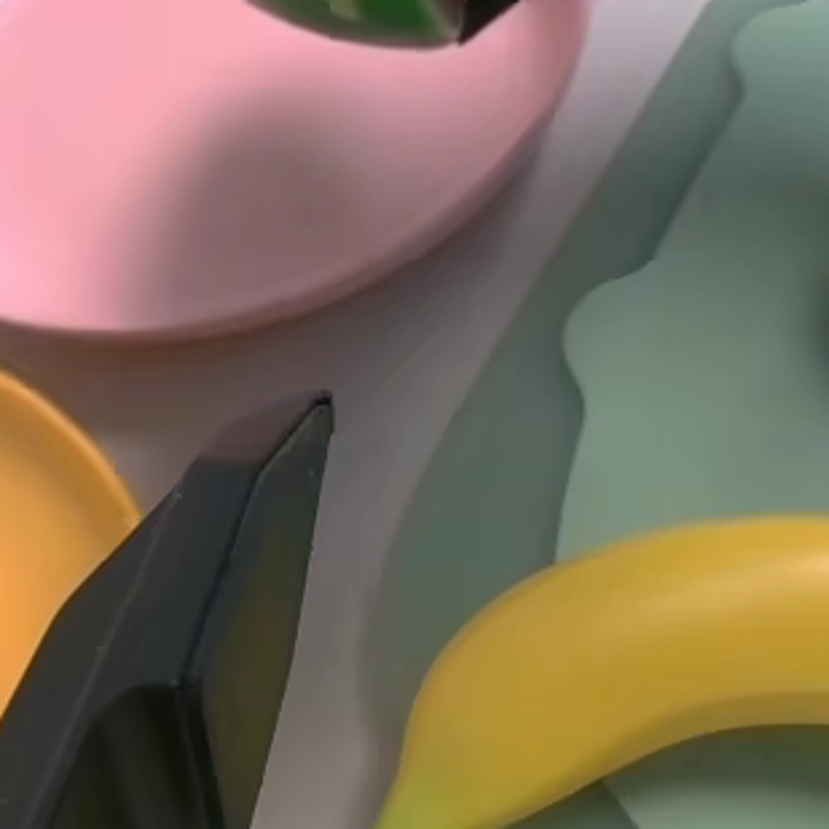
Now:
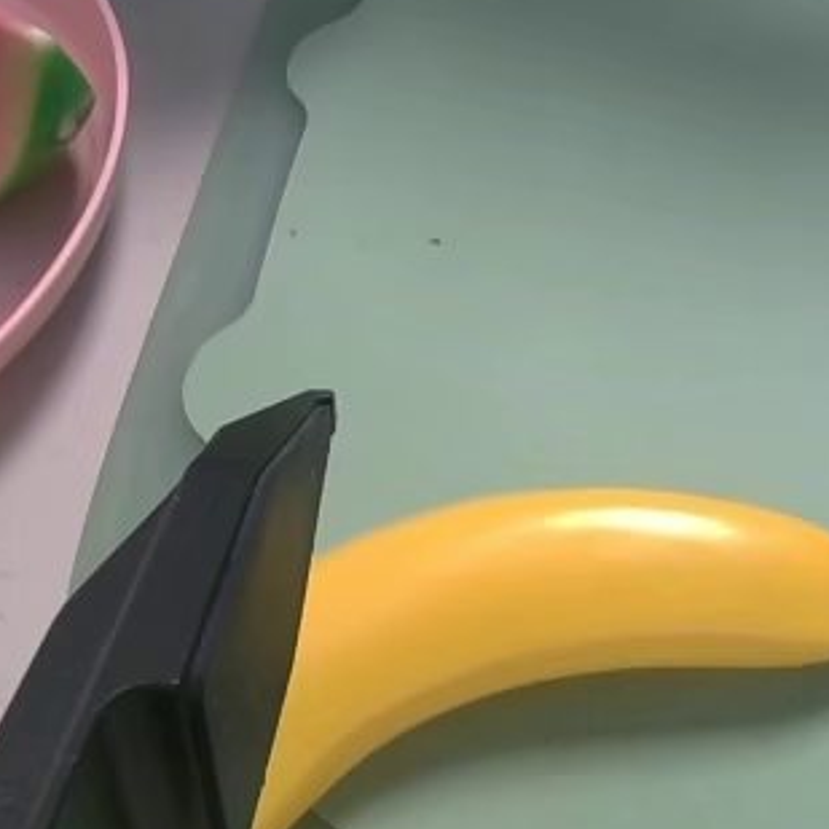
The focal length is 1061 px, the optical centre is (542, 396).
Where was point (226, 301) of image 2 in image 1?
[625, 255]
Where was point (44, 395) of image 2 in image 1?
[435, 303]
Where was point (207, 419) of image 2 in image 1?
[583, 364]
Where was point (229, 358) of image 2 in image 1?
[616, 310]
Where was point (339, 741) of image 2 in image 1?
[664, 717]
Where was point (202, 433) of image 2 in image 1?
[575, 376]
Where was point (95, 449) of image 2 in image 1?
[470, 365]
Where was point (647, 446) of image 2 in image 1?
out of view
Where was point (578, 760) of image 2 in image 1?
out of view
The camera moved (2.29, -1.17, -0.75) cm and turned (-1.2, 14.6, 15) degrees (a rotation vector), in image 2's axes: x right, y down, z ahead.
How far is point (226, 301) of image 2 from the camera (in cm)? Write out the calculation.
In image 1: (625, 255)
Lens distortion: small
With the camera's turn undone = (625, 255) rotated by (1.2, -14.6, -15) degrees = (312, 249)
Shift in x = 312 − 226 = 86 px
Pixels from centre = 312 − 542 = -230 px
Depth = (focal length × move right − pixels from centre × move ahead) / shift = (1061 × 2.29 − (-230) × (-0.75)) / 86 = (2429.69 − 172.5) / 86 = 2257.19 / 86 = 26.2 cm
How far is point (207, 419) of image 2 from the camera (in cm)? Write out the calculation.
In image 1: (583, 364)
Lens distortion: small
With the camera's turn undone = (583, 364) rotated by (1.2, -14.6, -15) degrees = (299, 367)
Shift in x = 299 − 207 = 92 px
Pixels from centre = 299 − 542 = -243 px
Depth = (focal length × move right − pixels from centre × move ahead) / shift = (1061 × 2.29 − (-243) × (-0.75)) / 92 = (2429.69 − 182.25) / 92 = 2247.44 / 92 = 24.4 cm
